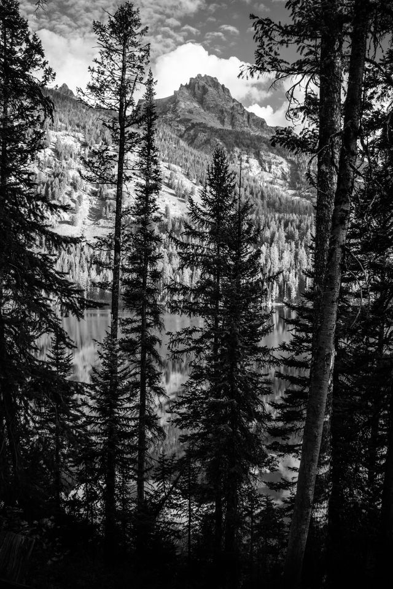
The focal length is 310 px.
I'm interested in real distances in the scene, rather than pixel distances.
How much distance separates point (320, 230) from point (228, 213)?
21.8 ft

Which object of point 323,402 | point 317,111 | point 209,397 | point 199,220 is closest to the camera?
point 323,402

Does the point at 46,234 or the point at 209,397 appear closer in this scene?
the point at 46,234

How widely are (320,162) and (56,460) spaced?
8.93 m

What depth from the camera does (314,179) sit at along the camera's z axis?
18.2ft

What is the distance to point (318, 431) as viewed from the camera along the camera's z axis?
495cm

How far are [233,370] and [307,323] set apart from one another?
13.8 feet

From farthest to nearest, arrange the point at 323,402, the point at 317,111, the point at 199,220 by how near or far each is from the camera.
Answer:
the point at 199,220 > the point at 317,111 > the point at 323,402

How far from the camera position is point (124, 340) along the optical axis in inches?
434

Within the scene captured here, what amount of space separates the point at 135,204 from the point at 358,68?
29.7ft

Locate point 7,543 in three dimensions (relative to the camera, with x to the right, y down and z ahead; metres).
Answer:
(-2.00, 2.64, 3.25)

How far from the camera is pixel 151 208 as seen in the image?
1208 cm

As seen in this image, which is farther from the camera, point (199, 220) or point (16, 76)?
point (199, 220)

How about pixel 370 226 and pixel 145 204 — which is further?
pixel 145 204

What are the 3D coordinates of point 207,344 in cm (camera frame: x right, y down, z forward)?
(41, 191, 1170)

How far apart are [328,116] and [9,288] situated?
22.3 feet

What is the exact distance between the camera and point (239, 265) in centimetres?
1003

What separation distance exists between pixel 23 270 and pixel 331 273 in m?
5.77

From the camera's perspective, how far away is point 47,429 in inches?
259

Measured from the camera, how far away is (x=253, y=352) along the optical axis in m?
10.1

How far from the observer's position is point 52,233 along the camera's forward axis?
6973 mm

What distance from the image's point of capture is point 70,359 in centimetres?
1459

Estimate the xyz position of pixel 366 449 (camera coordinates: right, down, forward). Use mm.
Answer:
(5481, 4987, 9875)
